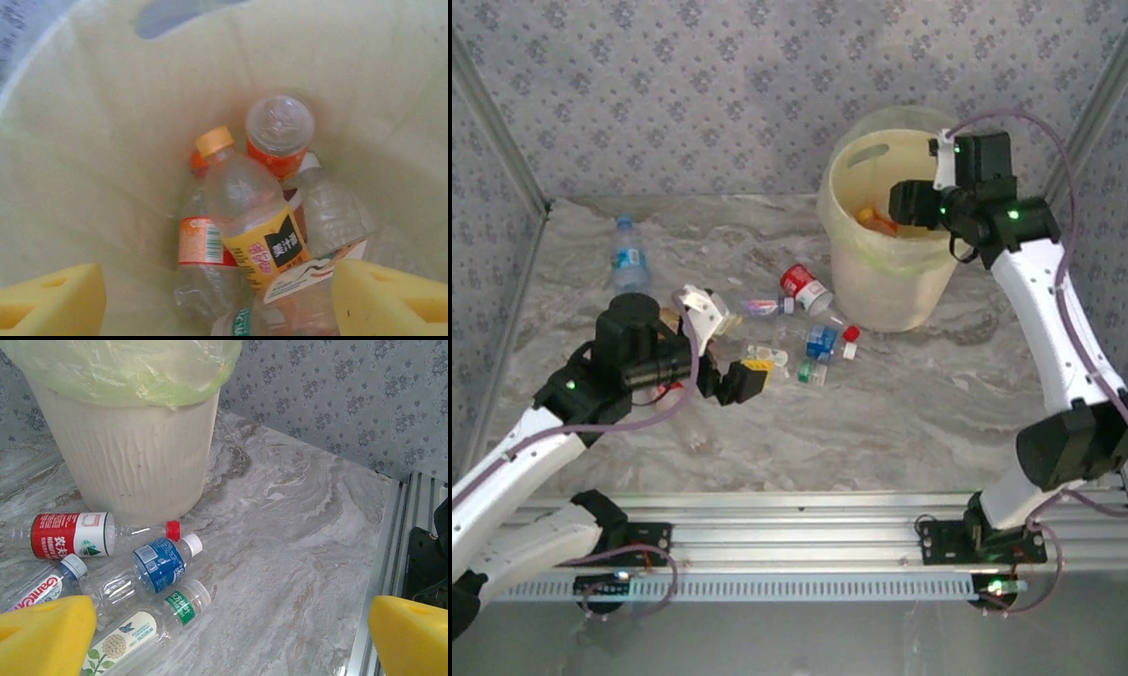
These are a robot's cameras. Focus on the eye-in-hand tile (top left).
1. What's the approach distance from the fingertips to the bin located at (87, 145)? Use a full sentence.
Along where the gripper points, the separation between its tips and the bin located at (87, 145) is 5.4 inches.
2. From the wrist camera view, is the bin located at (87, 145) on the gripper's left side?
yep
